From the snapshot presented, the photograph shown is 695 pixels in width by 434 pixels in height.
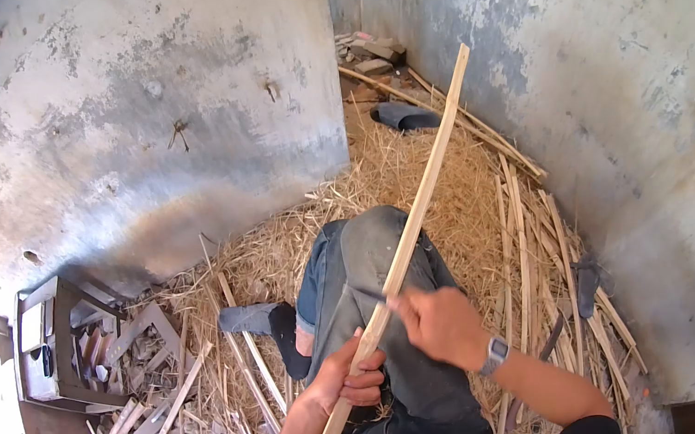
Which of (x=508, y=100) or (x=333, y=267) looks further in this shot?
(x=508, y=100)

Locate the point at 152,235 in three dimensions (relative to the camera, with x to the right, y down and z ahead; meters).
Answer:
(-0.654, 0.052, 0.792)

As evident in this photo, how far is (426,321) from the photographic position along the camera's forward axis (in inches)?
12.88

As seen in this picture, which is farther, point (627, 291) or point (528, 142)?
point (528, 142)

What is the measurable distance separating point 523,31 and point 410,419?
1188mm

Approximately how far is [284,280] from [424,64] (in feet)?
4.317

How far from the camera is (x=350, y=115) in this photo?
133.8 cm

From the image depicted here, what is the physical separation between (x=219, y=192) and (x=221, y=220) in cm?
13.6

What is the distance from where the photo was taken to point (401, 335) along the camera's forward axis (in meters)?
0.378

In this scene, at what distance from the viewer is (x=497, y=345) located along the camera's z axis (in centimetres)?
29.9

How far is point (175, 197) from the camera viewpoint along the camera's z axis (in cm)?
74.6

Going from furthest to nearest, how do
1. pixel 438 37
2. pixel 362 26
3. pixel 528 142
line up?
pixel 362 26, pixel 438 37, pixel 528 142

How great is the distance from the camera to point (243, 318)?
2.729 feet

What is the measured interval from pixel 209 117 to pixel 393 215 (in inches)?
20.18

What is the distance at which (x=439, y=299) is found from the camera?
334 millimetres

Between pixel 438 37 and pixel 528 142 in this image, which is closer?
pixel 528 142

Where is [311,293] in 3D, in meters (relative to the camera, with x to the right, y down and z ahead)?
(-0.078, 0.159, 0.584)

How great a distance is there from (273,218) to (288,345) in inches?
17.52

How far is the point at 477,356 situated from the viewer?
0.978ft

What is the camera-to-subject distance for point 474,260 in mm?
846

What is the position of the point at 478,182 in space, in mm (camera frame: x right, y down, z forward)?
(469, -130, 947)

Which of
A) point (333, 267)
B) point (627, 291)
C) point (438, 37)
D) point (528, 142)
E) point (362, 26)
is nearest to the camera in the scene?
point (333, 267)

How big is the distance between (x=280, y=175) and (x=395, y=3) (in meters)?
1.316
